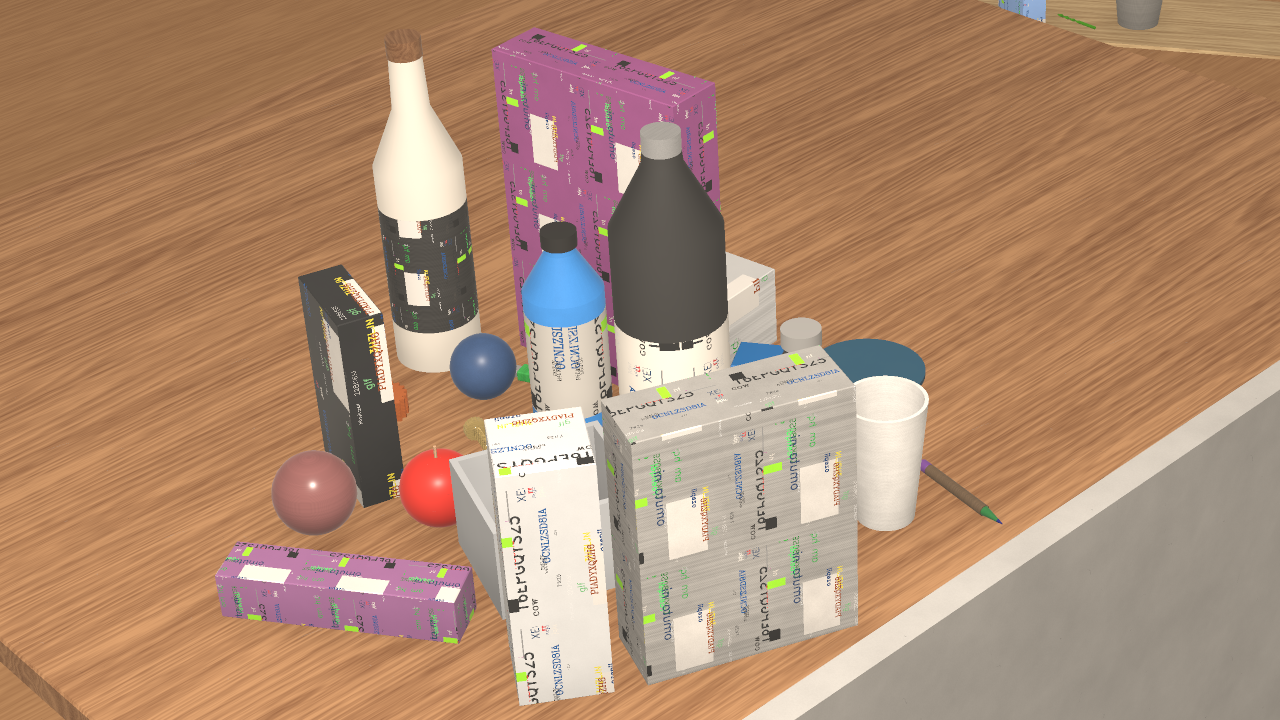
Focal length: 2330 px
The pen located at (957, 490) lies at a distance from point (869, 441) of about 0.1m.
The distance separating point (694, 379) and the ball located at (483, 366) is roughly 0.4m.
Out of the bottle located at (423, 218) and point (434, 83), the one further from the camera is point (434, 83).
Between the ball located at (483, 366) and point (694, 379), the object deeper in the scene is the ball located at (483, 366).
